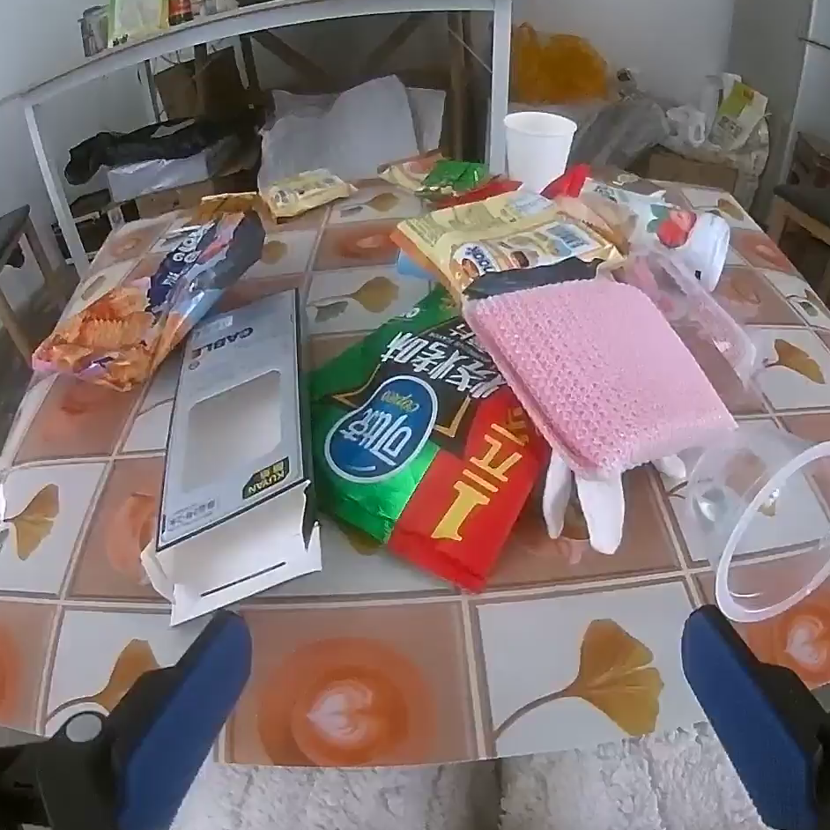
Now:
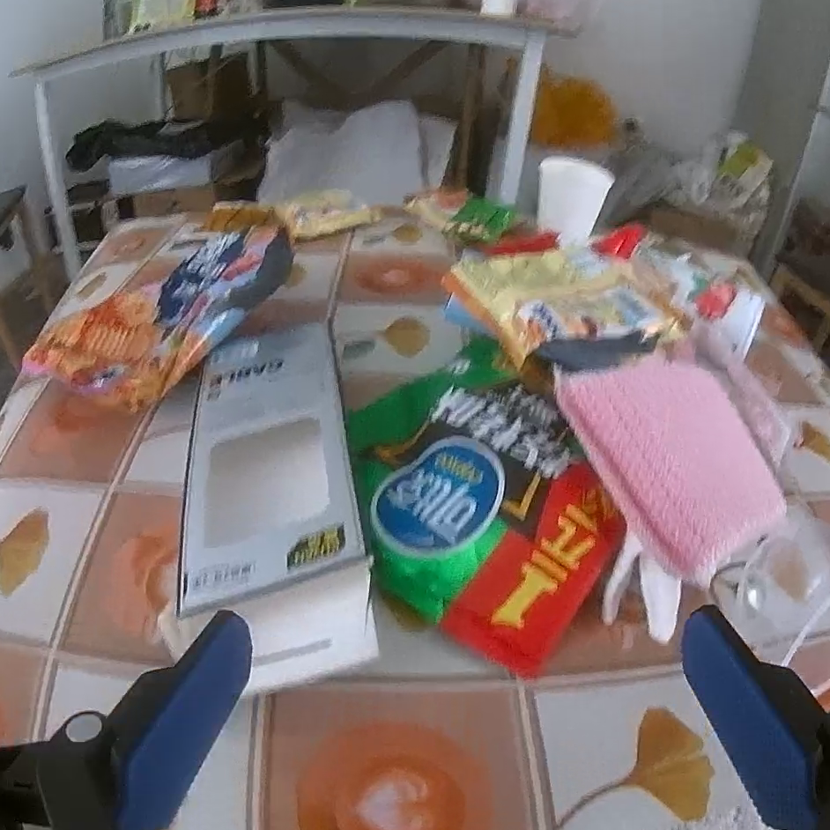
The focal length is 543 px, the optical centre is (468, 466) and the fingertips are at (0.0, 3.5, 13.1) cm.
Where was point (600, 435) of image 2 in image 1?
[504, 351]
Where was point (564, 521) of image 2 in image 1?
[490, 437]
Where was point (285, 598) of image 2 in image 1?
[240, 526]
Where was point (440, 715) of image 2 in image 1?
[387, 627]
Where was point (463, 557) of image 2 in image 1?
[400, 479]
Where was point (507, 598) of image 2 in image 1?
[444, 514]
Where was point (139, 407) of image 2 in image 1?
[132, 385]
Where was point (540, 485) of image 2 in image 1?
[469, 407]
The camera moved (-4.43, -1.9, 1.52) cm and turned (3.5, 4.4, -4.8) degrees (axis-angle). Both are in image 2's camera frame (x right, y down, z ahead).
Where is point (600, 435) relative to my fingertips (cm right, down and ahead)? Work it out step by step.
Match in image 1: (504, 351)
Lens distortion: small
With the camera's turn undone = (504, 351) rotated by (-3.5, -4.4, 4.8) degrees = (470, 387)
Shift in x = 470 - 600 = -130 px
Pixels from centre = 470 - 468 = 2 px
Depth = (focal length * move right - pixels from centre * move ahead) / shift = (543 * (-4.43) - 2 * 1.52) / (-130) = (-2405.49 - 3.04) / (-130) = -2408.53 / (-130) = 18.5 cm
Right of the camera = (x - centre x) * depth / focal length = (600 - 468) * 18.5 / 543 = 4.5 cm
Down from the camera = (y - centre y) * depth / focal length = (435 - 466) * 18.5 / 543 = -1.1 cm
From the fingertips = (right, down, depth) - fingertips = (4.5, -1.1, 18.5) - (0.0, 3.5, 13.1) = (4.5, -4.6, 5.4) cm
Between the fingers? no
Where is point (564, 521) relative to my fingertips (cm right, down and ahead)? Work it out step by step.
Match in image 1: (490, 437)
Lens distortion: small
With the camera's turn undone = (490, 437) rotated by (-3.5, -4.4, 4.8) degrees = (449, 470)
Shift in x = 449 - 564 = -115 px
Pixels from centre = 449 - 468 = -19 px
Depth = (focal length * move right - pixels from centre * move ahead) / shift = (543 * (-4.43) - (-19) * 1.52) / (-115) = (-2405.49 - (-28.88)) / (-115) = -2376.61 / (-115) = 20.7 cm
Right of the camera = (x - centre x) * depth / focal length = (564 - 468) * 20.7 / 543 = 3.7 cm
Down from the camera = (y - centre y) * depth / focal length = (521 - 466) * 20.7 / 543 = 2.1 cm
From the fingertips = (right, down, depth) - fingertips = (3.7, 2.1, 20.7) - (0.0, 3.5, 13.1) = (3.7, -1.4, 7.6) cm
Between the fingers? no
